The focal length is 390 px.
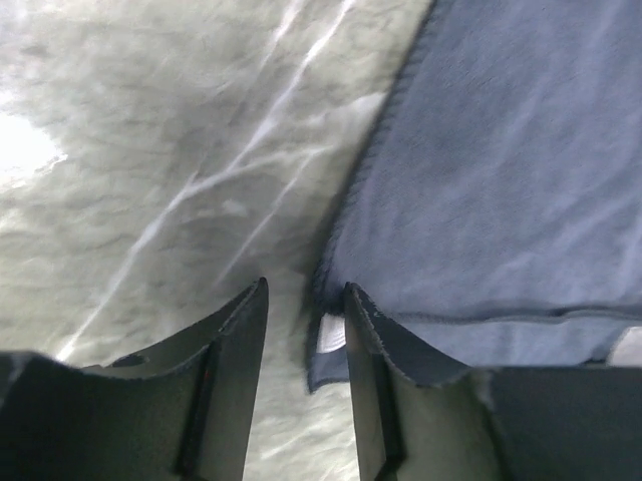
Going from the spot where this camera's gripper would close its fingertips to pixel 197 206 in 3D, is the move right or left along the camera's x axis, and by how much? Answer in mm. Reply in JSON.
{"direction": "left", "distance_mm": 34}

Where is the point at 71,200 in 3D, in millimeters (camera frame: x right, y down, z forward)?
(-71, -12, 112)

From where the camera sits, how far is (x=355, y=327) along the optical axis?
0.352 feet

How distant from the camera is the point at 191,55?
0.108m

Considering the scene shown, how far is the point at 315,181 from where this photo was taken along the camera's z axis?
14.2 cm

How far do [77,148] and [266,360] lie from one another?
0.109 metres

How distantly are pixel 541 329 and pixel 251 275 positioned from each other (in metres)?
0.195

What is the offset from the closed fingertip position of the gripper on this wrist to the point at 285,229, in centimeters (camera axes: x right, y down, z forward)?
(-0.7, -2.2, -0.4)

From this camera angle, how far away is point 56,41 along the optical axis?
9.5cm

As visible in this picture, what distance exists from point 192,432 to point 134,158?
0.081 meters

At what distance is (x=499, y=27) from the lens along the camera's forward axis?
145 mm

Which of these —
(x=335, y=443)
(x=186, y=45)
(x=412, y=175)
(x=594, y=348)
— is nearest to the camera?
(x=186, y=45)

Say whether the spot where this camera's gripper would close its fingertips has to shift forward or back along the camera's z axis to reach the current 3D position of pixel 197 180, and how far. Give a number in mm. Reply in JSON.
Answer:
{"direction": "back", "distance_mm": 25}

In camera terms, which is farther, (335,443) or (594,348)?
(594,348)

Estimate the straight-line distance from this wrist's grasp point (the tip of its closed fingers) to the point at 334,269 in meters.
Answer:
0.016

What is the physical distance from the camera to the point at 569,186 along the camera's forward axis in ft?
0.640

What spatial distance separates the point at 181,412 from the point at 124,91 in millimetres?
87

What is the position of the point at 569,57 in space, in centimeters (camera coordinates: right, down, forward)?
(10.6, -7.9, 16.4)

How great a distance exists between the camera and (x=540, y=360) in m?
0.264

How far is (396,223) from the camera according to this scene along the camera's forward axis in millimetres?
161

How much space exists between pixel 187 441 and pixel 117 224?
7.8cm

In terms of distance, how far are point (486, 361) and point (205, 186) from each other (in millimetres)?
196

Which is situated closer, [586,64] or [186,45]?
[186,45]

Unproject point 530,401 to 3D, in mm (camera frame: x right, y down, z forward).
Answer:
(17, 13, 32)

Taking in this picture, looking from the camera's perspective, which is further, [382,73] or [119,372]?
[382,73]

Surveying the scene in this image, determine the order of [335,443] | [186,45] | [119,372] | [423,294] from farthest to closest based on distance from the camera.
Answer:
1. [335,443]
2. [423,294]
3. [186,45]
4. [119,372]

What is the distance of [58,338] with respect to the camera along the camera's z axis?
128mm
